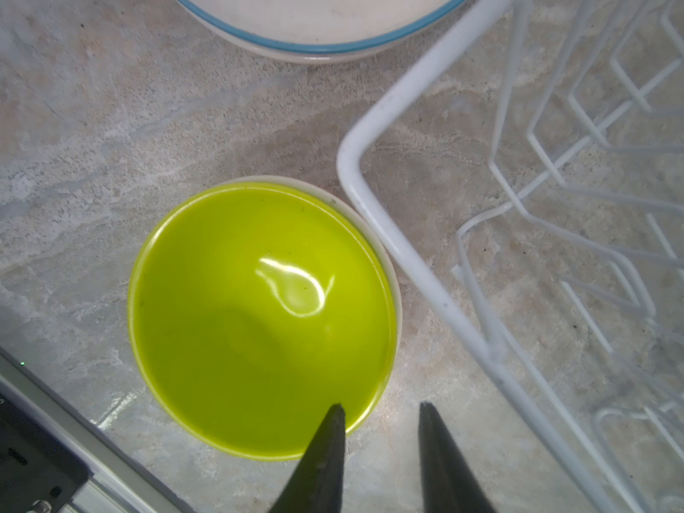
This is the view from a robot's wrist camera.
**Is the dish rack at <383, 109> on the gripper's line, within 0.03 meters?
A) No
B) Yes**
A

